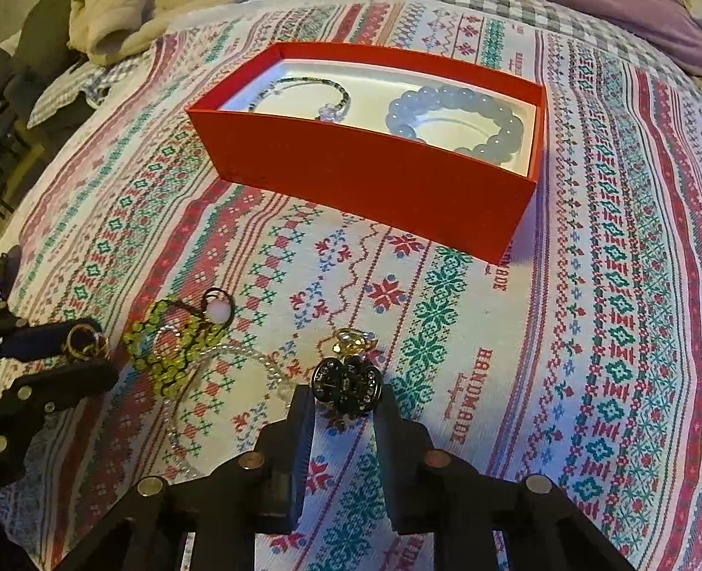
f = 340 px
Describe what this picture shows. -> A black gripper is at a dark, shiny piece on a patterned cloth, with other small jewellery lying nearby and an open red box holding two bracelets behind.
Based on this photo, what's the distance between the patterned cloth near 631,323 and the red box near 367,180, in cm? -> Just about 15.0 cm.
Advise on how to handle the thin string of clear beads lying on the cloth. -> Lift it gently without pulling hard, so the string doesn't snap or tangle.
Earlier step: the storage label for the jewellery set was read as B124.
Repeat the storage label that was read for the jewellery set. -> The storage label was B124.
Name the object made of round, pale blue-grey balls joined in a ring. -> A beaded bracelet
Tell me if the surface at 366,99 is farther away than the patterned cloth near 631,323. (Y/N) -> Y
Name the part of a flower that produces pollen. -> The anther
